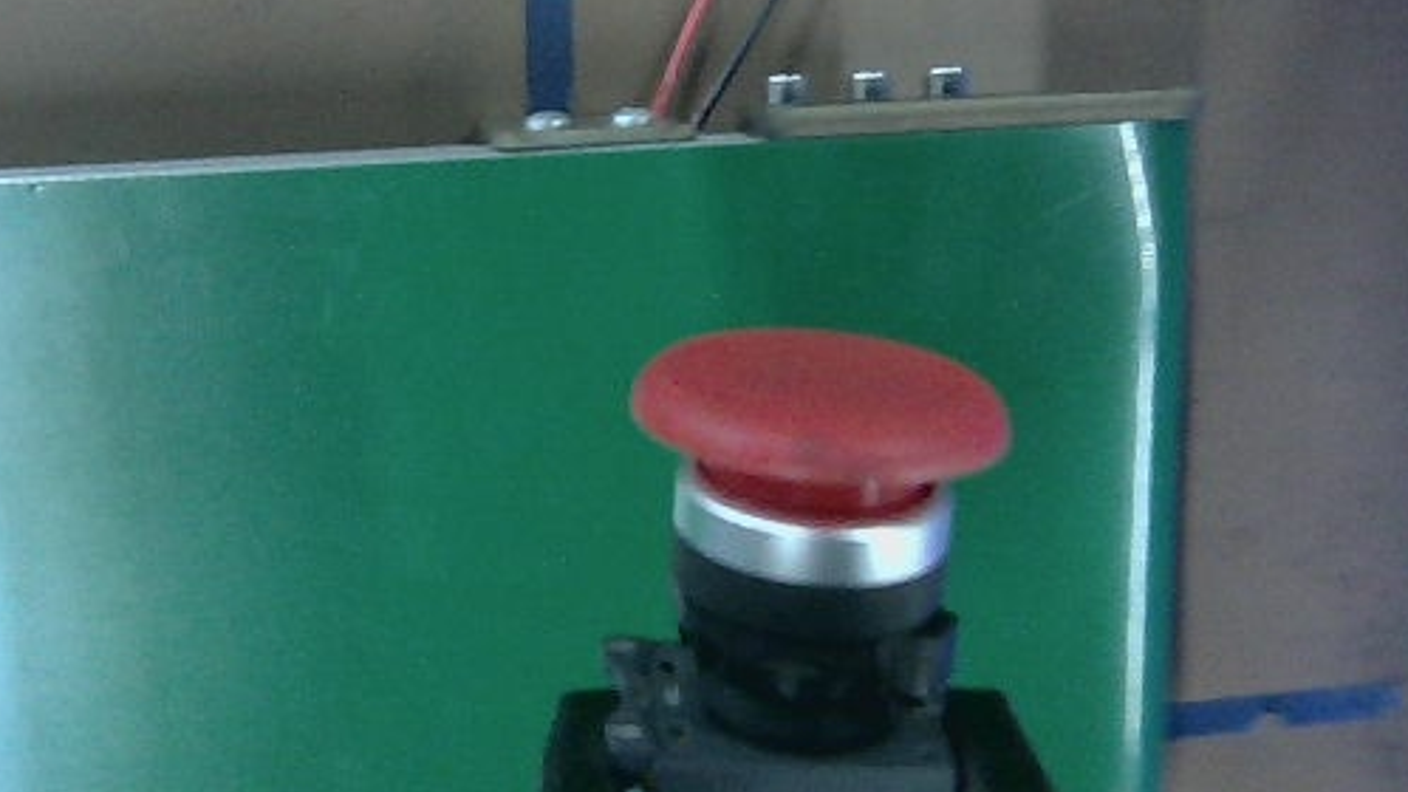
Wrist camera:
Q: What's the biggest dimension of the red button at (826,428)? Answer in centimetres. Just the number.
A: 4.1
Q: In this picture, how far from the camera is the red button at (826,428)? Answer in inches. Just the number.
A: 5.4
